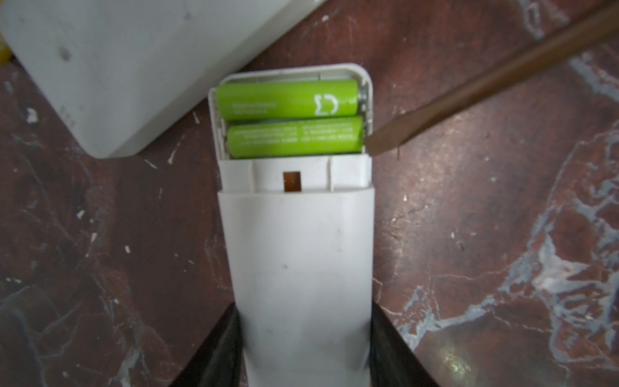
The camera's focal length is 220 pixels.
I'm trying to aim at the lime-green battery at column 325, row 136 — tell me the sideways and up/down shift. (in cm) Round it. Tell me briefly. Answer: Just 1 centimeter to the right and 7 centimeters up.
